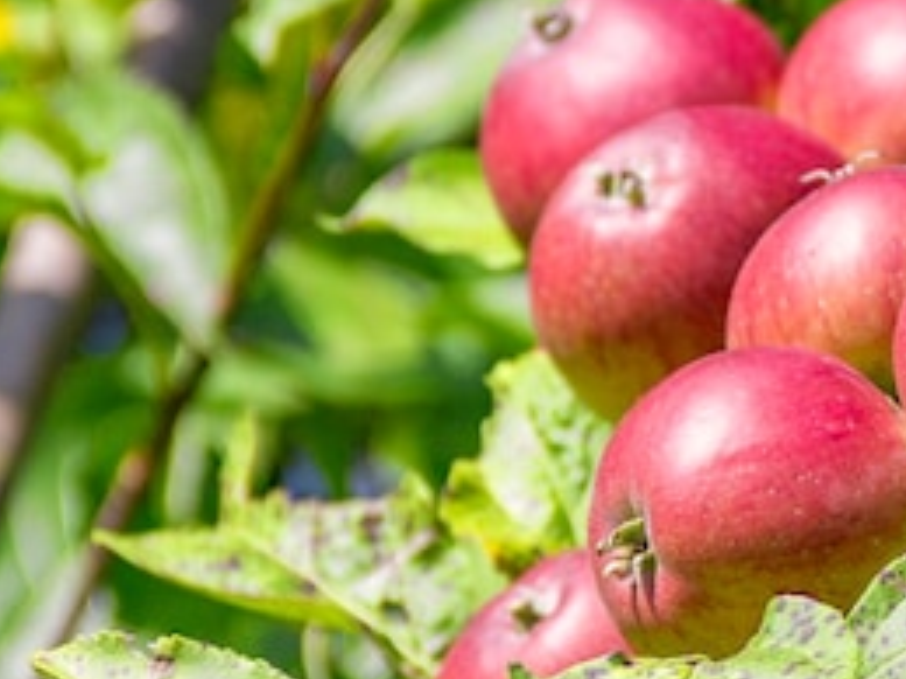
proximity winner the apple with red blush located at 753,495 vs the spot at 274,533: The apple with red blush located at 753,495
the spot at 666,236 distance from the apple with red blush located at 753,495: 11.3 cm
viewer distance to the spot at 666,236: 93.9 cm
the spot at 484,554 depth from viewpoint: 102.1 cm
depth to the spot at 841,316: 88.6 cm
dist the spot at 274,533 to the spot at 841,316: 19.6 cm
